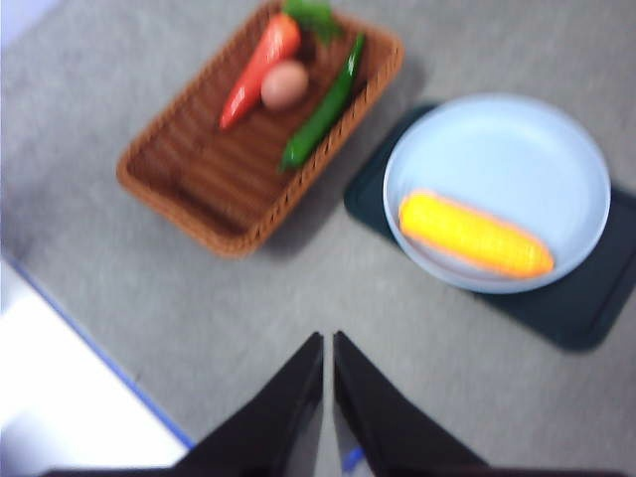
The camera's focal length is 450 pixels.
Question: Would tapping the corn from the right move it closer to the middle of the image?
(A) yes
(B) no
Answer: (A)

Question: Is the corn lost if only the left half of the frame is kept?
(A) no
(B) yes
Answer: (B)

